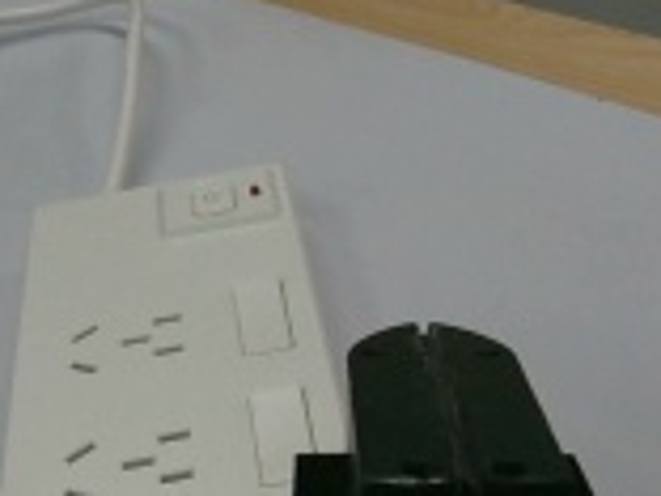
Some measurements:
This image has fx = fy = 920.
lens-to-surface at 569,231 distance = 30.8 cm
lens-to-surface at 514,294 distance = 28.6 cm
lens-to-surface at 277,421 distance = 22.2 cm
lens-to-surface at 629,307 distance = 27.6 cm
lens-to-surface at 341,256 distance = 31.0 cm
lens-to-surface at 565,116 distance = 36.4 cm
